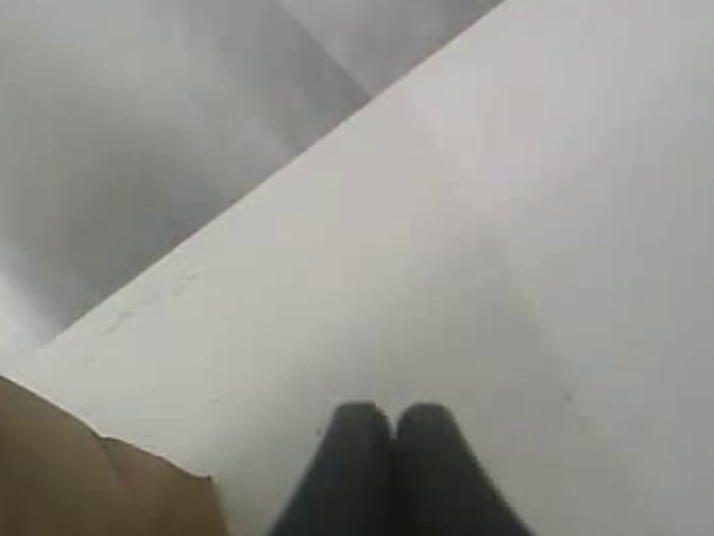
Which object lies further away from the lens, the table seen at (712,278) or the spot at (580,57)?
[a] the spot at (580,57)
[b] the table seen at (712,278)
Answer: a
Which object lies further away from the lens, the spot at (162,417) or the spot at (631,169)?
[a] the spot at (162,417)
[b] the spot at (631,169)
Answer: a
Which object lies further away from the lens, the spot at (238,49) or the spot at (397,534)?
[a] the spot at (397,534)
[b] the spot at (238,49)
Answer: b
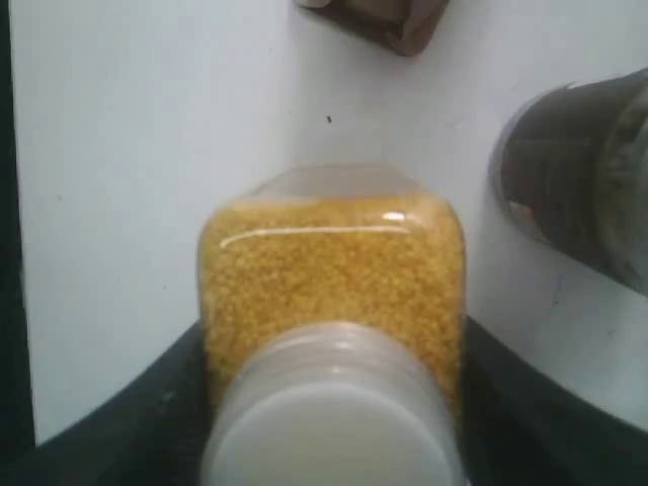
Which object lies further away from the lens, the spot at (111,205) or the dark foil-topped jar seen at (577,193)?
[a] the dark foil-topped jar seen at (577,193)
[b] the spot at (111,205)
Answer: b
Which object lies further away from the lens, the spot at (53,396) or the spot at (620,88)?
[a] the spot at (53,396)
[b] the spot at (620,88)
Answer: a
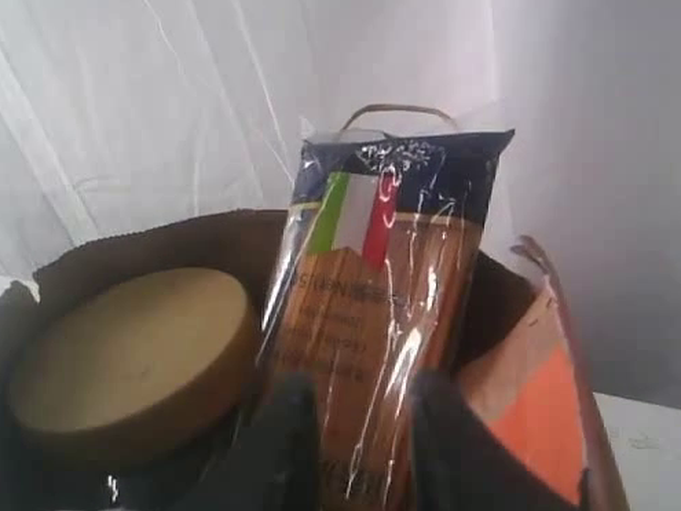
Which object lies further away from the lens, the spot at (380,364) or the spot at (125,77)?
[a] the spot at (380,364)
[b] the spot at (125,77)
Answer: b
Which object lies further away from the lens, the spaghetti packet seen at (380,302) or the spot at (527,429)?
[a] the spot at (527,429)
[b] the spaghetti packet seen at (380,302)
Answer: b
